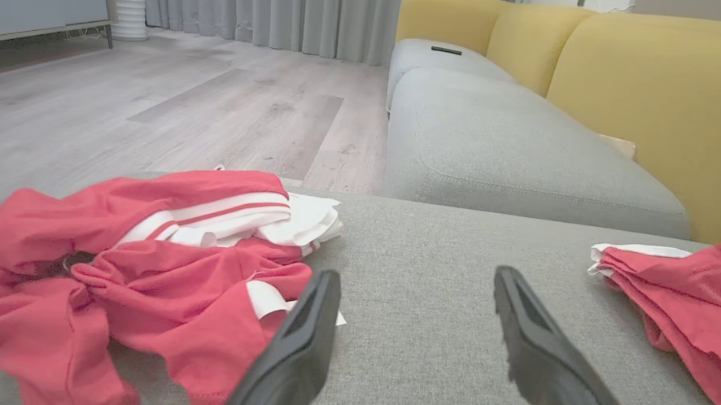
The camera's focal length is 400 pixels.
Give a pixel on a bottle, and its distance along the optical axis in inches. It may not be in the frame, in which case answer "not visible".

not visible

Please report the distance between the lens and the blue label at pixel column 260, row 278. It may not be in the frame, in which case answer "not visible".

not visible

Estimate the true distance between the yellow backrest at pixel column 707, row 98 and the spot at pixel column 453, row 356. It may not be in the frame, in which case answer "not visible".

34.8 inches

